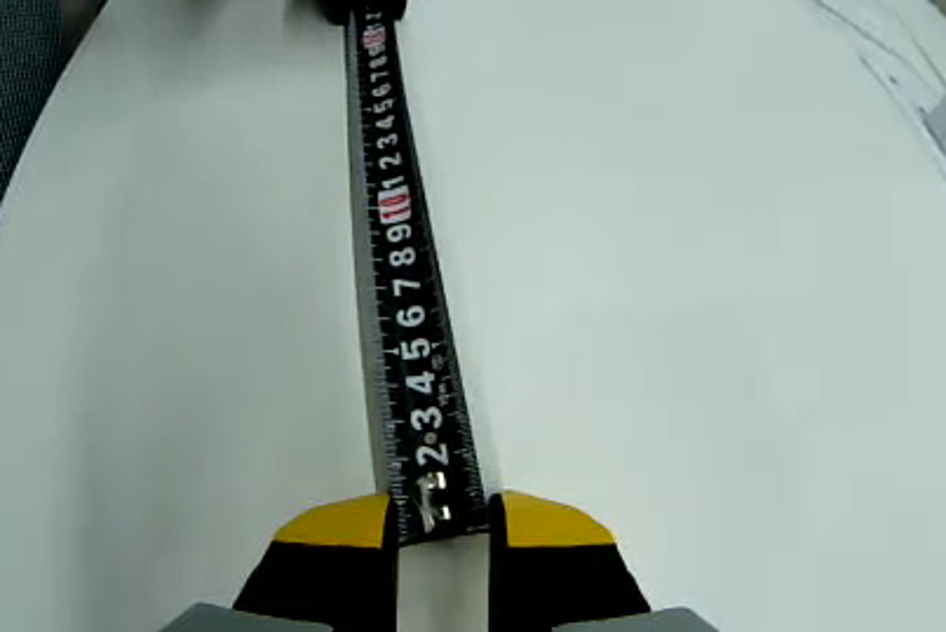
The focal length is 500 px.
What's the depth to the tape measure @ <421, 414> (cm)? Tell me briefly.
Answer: Relative to the camera, the tape measure @ <421, 414> sits at a depth of 12.8cm.
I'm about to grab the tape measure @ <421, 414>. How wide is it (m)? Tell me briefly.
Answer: The real width of the tape measure @ <421, 414> is roughly 0.026m.
